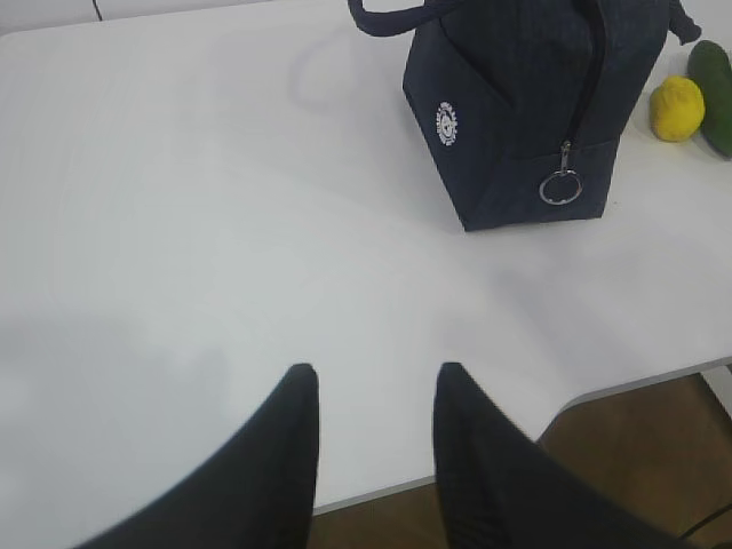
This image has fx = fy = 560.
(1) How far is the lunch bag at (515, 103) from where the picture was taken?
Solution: 345 millimetres
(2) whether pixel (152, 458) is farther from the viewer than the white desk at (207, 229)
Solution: no
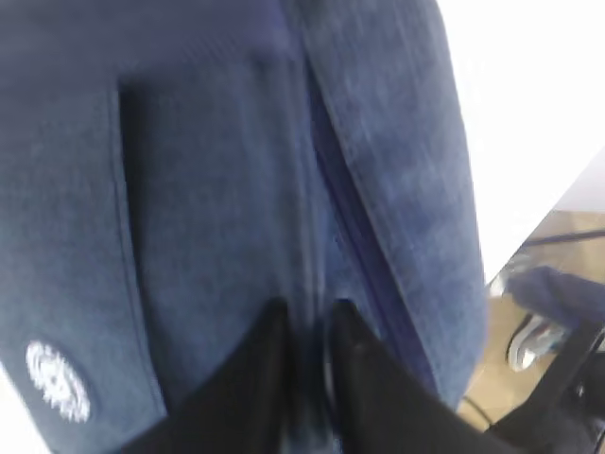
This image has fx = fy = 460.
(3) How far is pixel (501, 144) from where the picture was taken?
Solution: 457 millimetres
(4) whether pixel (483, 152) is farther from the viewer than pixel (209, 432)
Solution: yes
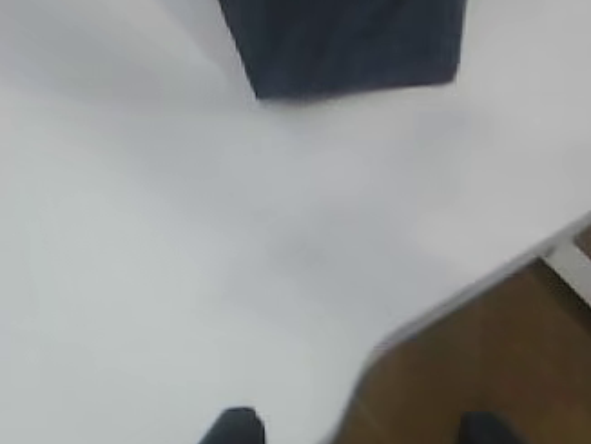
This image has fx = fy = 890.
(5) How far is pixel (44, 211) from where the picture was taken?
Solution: 450 millimetres
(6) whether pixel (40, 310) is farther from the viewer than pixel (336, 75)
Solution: no
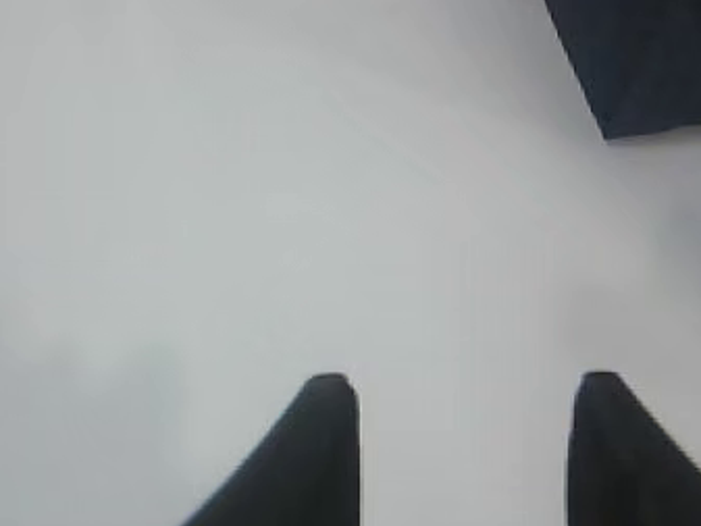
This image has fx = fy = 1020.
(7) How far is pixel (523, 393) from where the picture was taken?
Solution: 355 millimetres
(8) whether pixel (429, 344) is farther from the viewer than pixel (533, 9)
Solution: no
